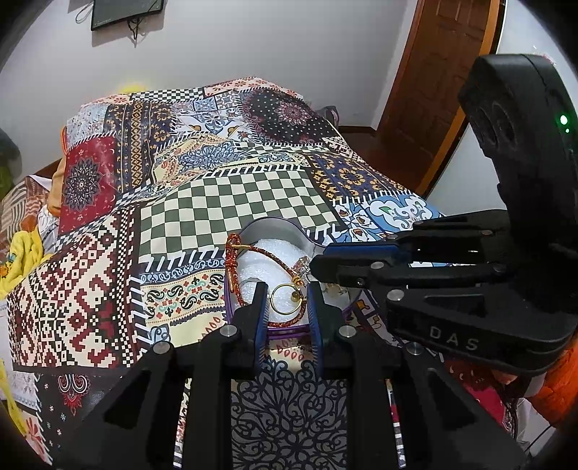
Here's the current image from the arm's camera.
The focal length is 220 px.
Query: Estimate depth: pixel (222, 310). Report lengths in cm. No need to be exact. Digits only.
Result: 15
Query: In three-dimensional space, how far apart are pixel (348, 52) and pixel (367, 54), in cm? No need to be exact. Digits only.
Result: 22
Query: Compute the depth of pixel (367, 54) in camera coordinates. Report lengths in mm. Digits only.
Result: 1310
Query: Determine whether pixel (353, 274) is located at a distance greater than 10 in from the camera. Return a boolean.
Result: False
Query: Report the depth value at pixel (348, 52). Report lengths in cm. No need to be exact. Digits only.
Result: 125
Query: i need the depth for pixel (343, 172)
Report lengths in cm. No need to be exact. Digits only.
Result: 32
